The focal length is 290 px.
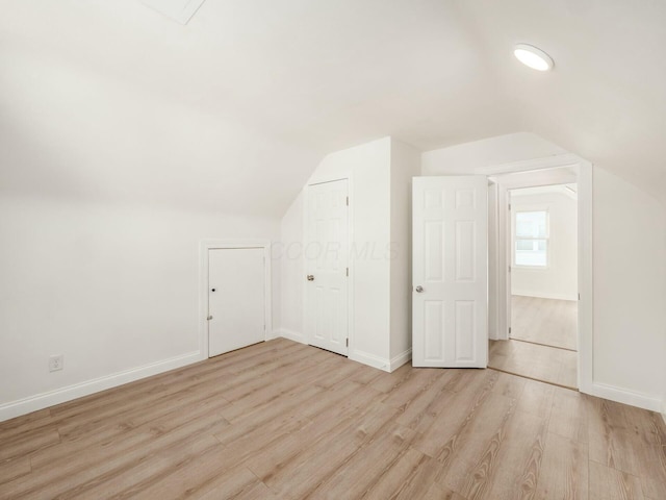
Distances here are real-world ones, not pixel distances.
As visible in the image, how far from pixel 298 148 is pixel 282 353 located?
2.49 metres

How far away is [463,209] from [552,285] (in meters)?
5.26

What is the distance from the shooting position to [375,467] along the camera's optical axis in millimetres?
1754

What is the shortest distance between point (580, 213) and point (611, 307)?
859 mm

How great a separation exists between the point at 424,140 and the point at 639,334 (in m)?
2.57

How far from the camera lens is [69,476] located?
1.70 meters

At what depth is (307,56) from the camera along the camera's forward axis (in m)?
1.73

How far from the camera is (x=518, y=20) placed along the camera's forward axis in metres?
1.14

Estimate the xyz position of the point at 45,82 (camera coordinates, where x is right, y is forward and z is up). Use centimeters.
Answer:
(-182, 181, 106)

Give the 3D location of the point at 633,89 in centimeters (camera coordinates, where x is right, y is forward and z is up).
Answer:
(116, 110, 62)

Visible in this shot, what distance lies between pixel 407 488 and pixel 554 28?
7.36 feet

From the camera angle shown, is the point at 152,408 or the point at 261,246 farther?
the point at 261,246

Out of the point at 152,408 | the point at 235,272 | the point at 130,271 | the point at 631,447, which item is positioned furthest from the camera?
the point at 235,272

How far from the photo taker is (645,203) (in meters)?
2.32

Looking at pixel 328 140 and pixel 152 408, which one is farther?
pixel 328 140

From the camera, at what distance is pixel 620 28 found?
83 cm

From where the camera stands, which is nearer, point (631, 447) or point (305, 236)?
point (631, 447)

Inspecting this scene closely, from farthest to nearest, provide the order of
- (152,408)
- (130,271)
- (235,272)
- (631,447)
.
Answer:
(235,272) → (130,271) → (152,408) → (631,447)

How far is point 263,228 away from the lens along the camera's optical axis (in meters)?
3.98

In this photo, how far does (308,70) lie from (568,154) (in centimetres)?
246

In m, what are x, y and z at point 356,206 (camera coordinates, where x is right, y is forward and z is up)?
(0.27, 3.33, 0.50)

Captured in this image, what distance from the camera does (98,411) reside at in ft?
7.68

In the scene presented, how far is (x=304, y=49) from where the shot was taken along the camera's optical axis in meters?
1.67
